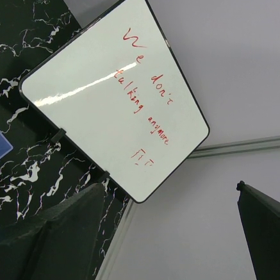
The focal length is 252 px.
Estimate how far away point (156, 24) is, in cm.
51.7
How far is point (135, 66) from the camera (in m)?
0.527
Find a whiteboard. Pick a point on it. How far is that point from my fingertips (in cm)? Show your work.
Where the fingertips would meet: at (168, 186), depth ≈ 14.9 cm
Whiteboard: at (111, 93), depth ≈ 52.2 cm
Forward = object depth - fingertip depth = 52.2 - 14.9 = 37.3 cm
Right of the fingertips ≈ -12.3 cm
Down from the fingertips ≈ -14.4 cm
Straight-line distance = √(forward² + right² + down²) = √(37.3² + (-12.3)² + (-14.4)²) = 41.8 cm
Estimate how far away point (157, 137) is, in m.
0.634
